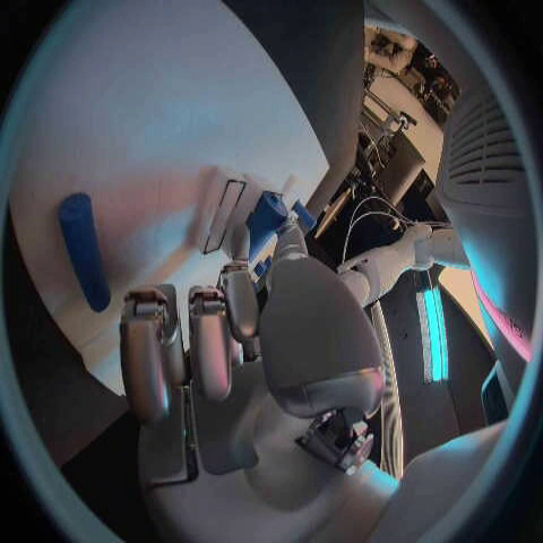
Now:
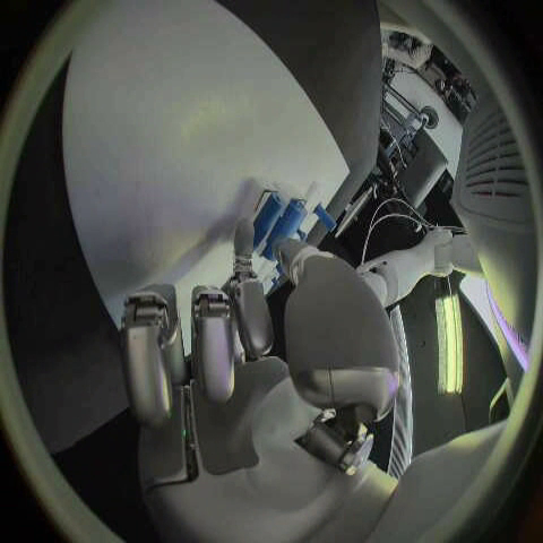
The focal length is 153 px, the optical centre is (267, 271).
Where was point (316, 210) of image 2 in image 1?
[294, 208]
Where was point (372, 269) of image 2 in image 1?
[353, 268]
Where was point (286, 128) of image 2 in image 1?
[259, 109]
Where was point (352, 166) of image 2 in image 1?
[332, 163]
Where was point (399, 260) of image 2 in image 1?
[380, 257]
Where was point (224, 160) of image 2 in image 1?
[182, 143]
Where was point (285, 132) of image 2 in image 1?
[257, 115]
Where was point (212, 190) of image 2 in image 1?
[168, 181]
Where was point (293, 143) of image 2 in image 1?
[267, 128]
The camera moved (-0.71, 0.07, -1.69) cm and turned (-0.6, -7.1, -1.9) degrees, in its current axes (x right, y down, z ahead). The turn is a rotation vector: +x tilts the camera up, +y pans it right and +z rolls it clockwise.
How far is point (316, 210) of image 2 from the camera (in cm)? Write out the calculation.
Match in image 1: (294, 208)
Lens distortion: too large to triangulate
Depth by eye ≈ 23.9 cm
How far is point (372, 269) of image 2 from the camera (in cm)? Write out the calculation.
Match in image 1: (353, 268)
Lens distortion: too large to triangulate
Depth by eye ≈ 34.4 cm
